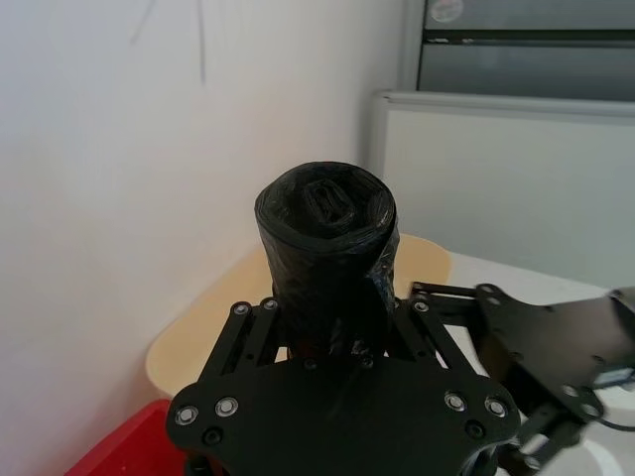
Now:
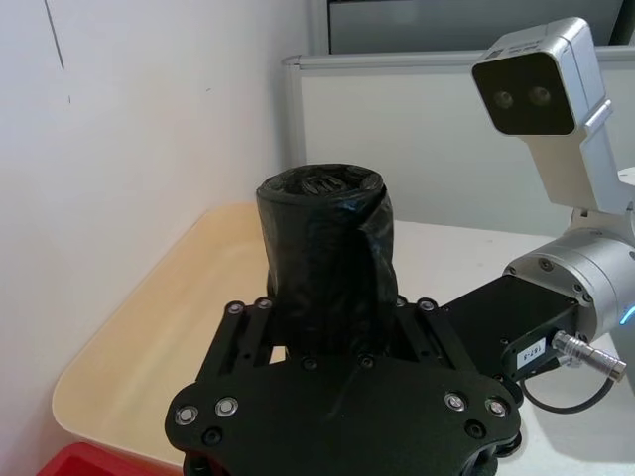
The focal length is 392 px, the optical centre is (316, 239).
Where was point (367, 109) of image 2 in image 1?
[449, 145]
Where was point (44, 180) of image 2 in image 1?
[171, 175]
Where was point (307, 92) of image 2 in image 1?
[391, 123]
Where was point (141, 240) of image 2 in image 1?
[232, 238]
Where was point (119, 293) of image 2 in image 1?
[207, 281]
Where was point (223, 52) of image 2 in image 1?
[324, 80]
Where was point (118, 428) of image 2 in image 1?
hidden
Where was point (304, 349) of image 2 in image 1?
on the gripper
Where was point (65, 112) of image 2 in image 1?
[196, 121]
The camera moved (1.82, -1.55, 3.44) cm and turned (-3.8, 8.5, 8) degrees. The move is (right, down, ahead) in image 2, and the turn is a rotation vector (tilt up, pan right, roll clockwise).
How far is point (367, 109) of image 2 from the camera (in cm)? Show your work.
Match in image 1: (449, 145)
Lens distortion: small
Corrected for the turn = (449, 145) rotated by (3.8, -8.5, -8) degrees = (373, 108)
Disparity in x = 373 - 367 = 6 px, too small to triangulate
Depth by eye ≈ 82.1 cm
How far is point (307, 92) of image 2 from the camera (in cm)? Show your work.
Match in image 1: (391, 123)
Lens distortion: small
Corrected for the turn = (391, 123) rotated by (3.8, -8.5, -8) degrees = (314, 91)
Disparity in x = 314 - 307 = 7 px, too small to triangulate
Depth by eye ≈ 83.0 cm
